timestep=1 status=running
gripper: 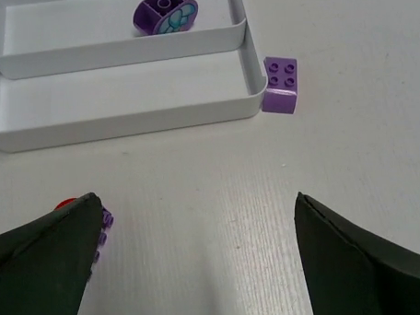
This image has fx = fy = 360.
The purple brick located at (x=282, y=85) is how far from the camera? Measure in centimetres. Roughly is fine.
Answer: 36 centimetres
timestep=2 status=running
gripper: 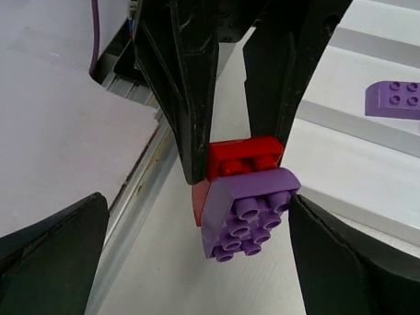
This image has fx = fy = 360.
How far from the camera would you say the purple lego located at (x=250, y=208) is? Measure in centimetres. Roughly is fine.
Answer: 14 centimetres
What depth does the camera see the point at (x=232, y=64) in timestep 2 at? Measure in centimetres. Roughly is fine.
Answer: 43 centimetres
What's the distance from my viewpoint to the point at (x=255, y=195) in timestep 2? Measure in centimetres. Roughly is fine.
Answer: 15 centimetres
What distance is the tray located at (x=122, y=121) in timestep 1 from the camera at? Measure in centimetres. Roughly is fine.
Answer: 33 centimetres
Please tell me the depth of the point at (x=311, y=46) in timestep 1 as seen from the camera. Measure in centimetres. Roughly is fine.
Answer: 40 centimetres
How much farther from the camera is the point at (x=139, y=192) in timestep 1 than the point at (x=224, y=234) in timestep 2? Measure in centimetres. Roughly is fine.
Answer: 17 centimetres
